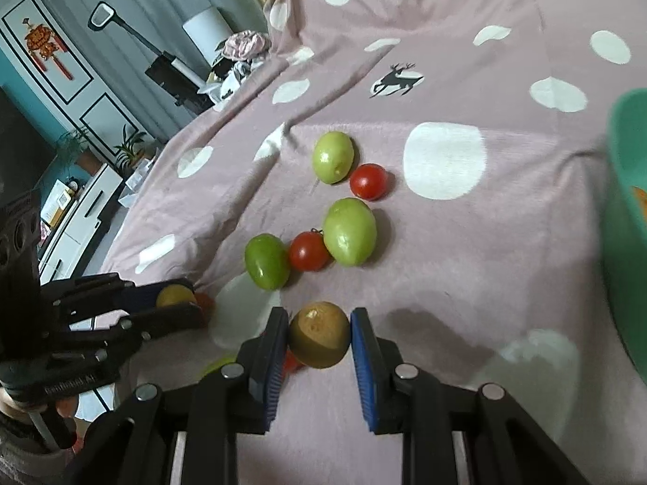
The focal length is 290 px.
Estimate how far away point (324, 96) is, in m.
0.326
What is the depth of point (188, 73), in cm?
110.6
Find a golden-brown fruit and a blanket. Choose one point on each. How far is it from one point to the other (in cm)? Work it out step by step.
Golden-brown fruit: at (319, 337), depth ≈ 11.1 cm
Blanket: at (461, 276), depth ≈ 15.6 cm
Difference in the image plane ≈ 8.6 cm
Depth difference = 15.6 - 11.1 = 4.5 cm
Straight-line distance = √(difference in the image plane² + depth difference²) = √(8.6² + 4.5²) = 9.7 cm
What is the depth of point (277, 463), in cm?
13.2
